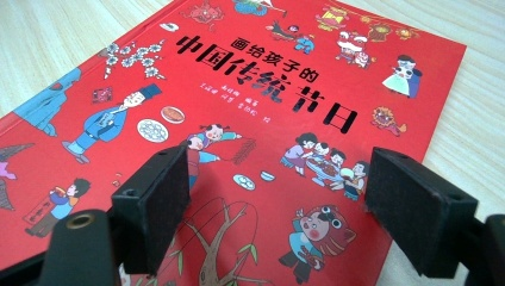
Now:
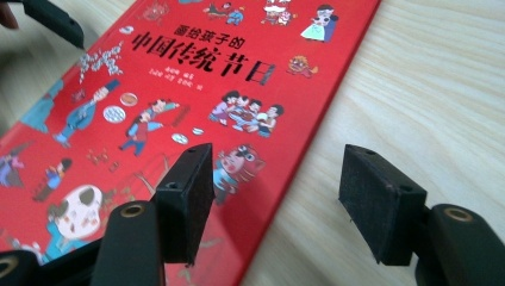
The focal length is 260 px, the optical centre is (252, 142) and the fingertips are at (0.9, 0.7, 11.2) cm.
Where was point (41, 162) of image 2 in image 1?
[42, 177]
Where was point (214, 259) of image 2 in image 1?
out of view
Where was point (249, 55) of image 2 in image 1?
[325, 93]
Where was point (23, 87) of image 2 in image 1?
[15, 68]
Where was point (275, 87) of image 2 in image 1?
[360, 139]
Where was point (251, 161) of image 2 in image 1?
[338, 228]
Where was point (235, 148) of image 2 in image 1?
[317, 208]
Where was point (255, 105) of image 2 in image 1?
[337, 157]
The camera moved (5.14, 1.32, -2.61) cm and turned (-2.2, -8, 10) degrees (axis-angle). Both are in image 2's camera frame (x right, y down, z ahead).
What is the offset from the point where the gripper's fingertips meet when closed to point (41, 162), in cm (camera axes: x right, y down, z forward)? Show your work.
In image 1: (42, 177)
Lens distortion: small
Corrected for the turn = (42, 177) rotated by (2.2, 8, -10) degrees = (104, 194)
Parallax in x = 104 - 41 = 63 px
Pixels from centre = 104 - 252 = -148 px
Depth = (focal length * move right - pixels from centre * move ahead) / parallax = (260 * 5.14 - (-148) * (-2.61)) / 63 = (1336.4 - 386.28) / 63 = 950.12 / 63 = 15.1 cm
Right of the camera ~ -12.4 cm
Down from the camera ~ 1.2 cm
From the fingertips = (right, down, depth) - fingertips = (-12.4, 1.2, 15.1) - (0.9, 0.7, 11.2) = (-13.3, 0.5, 3.9) cm
Is that point where the fingertips would close? no
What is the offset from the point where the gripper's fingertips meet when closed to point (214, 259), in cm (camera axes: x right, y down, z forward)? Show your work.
In image 1: out of view, so can't triangulate
Depth ~ 10.6 cm
Right of the camera = (x - centre x) * depth / focal length = (214 - 252) * 10.6 / 260 = -1.5 cm
Down from the camera = (y - centre y) * depth / focal length = (259 - 142) * 10.6 / 260 = 4.8 cm
From the fingertips = (right, down, depth) - fingertips = (-1.5, 4.8, 10.6) - (0.9, 0.7, 11.2) = (-2.4, 4.1, -0.6) cm
Is that point where the fingertips would close? no
